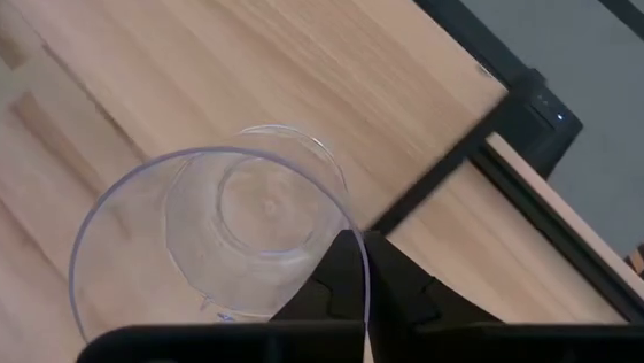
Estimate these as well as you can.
1. What distance separates the point at (550, 55) from the camera (centimetres)?
130.4 cm
2. How far back from the lens is the point at (189, 116) (centimetres)?
24.2 cm
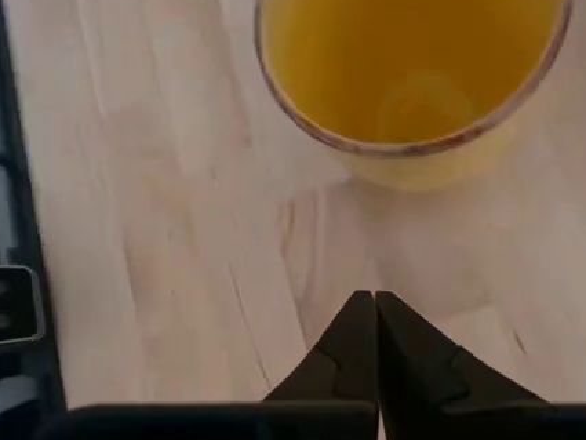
3. What distance separates the point at (127, 400) from the camera (centimetres)?
25.2 cm
4. How far back from the lens is the point at (179, 109) (centimetres)?
26.6 cm
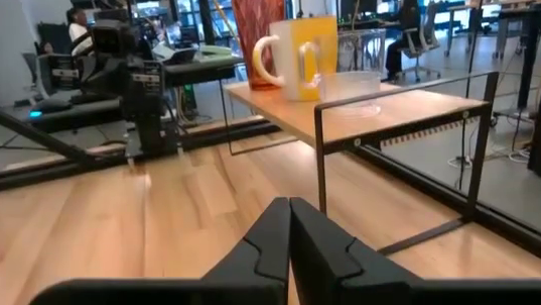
5. What distance separates the point at (79, 137) from the camera (centimetres)?
98.2 cm
6. How far back from the lens is the point at (96, 175) (centimetres)?
66.7 cm
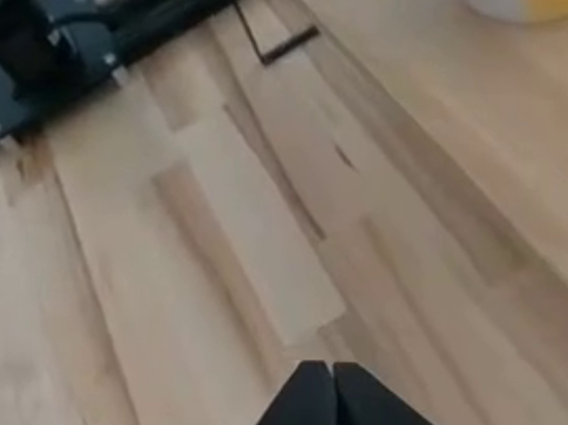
7. What distance separates the point at (470, 42) from the camera (centimetres)?
26.1 cm
8. How far back from the lens is the point at (15, 331) (centimetres)?
44.7 cm
